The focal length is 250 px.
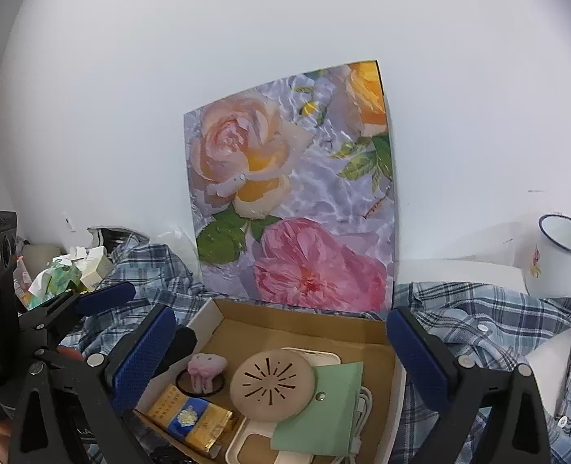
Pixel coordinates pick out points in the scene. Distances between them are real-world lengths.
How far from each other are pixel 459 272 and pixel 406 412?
0.233 meters

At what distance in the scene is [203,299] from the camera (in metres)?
0.355

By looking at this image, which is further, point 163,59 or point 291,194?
point 163,59

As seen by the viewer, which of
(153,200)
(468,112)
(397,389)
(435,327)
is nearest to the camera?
(397,389)

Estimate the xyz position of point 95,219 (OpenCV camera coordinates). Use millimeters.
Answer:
(-625, -42, 655)

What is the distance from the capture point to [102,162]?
521 mm

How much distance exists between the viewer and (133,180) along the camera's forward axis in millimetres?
502

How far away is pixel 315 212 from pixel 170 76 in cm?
36.2

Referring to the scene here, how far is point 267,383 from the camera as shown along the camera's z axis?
0.665 feet

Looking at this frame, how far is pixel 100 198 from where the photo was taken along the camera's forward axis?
1.936ft

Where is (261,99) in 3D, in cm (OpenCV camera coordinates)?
(-3.1, -17.1, 29.0)

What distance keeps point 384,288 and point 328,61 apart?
0.996ft

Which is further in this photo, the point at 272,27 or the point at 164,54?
the point at 164,54

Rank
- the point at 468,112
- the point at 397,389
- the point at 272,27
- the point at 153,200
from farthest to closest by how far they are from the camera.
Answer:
the point at 153,200, the point at 272,27, the point at 468,112, the point at 397,389

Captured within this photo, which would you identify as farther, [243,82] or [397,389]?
[243,82]

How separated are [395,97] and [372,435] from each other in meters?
0.381

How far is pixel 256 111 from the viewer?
11.64 inches

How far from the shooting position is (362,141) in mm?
249

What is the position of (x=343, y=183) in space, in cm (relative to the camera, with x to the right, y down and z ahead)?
(6.4, -5.4, 27.0)

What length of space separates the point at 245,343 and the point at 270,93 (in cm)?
31.3

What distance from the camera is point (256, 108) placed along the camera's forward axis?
0.970ft

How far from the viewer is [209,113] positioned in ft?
1.083

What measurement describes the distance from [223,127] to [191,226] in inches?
9.86
